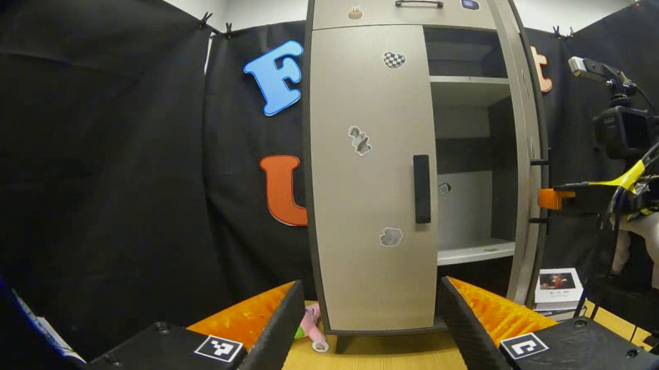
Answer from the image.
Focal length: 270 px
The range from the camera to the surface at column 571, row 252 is 31 in.
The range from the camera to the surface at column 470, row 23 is 18 in.
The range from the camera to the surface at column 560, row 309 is 19 in.
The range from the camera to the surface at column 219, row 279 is 39 in.
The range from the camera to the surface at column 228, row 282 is 43 in.
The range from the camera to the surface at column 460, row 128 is 29 in.
